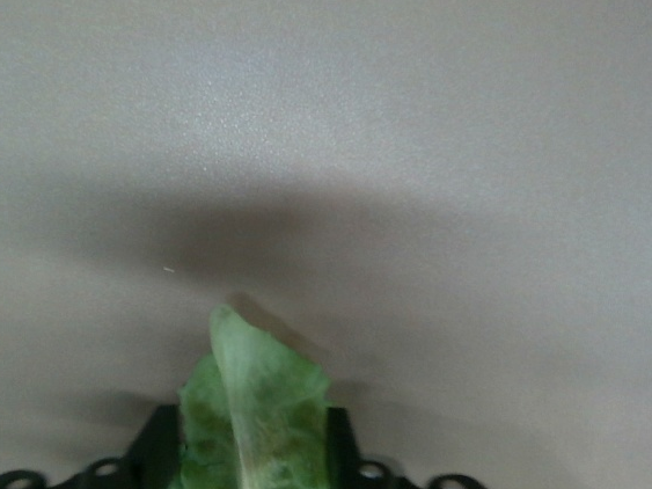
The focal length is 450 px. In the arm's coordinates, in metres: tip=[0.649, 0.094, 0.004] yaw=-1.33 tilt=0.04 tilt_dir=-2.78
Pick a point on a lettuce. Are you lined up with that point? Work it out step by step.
Lettuce: pixel (251, 486)
Spot straight below the gripper: (254, 431)
Offset right in the picture ≈ -0.001 m
Offset up in the picture ≈ -0.011 m
Picture right, in the arm's axes = (cos(yaw), sin(yaw)) = (cos(-1.33), sin(-1.33)) = (0.238, -0.971)
Picture up, in the arm's axes = (-sin(yaw), cos(yaw)) = (0.971, 0.238)
Move = offset right × picture right + offset up × picture up = -0.001 × (0.238, -0.971) + (-0.011) × (0.971, 0.238) = (-0.011, -0.002) m
Target = tip + move = (0.649, 0.094) + (-0.011, -0.002) = (0.638, 0.092) m
Distance to move = √((-0.011)² + (-0.002)²) = 0.011 m
Lined up (within 0.02 m)? 0.011 < 0.02, so yes
